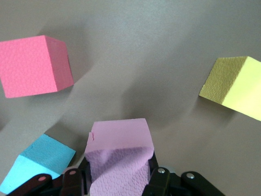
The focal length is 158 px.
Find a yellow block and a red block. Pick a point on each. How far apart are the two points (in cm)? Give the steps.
Yellow block: at (236, 86), depth ≈ 17.8 cm
Red block: at (34, 65), depth ≈ 16.9 cm
Difference across the image ≈ 22.6 cm
Depth difference = 17.8 - 16.9 = 0.9 cm
Distance = sqrt(difference across the image^2 + depth difference^2) = sqrt(22.6^2 + 0.9^2) = 22.6 cm
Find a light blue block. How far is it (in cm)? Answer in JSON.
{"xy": [40, 160], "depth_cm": 20.1}
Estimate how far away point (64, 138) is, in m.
0.25
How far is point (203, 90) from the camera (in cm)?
23.0
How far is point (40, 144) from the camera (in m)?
0.22
